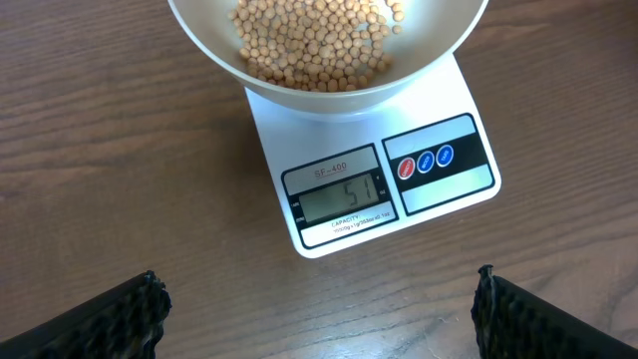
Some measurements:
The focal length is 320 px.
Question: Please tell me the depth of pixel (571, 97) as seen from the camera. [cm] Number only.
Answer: 25.2

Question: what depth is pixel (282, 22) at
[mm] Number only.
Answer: 211

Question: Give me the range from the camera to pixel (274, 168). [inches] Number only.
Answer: 8.7

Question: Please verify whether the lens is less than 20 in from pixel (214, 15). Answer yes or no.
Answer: Yes

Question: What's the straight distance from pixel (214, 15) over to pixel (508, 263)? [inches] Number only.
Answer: 10.1

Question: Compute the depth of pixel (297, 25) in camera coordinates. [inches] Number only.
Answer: 8.3

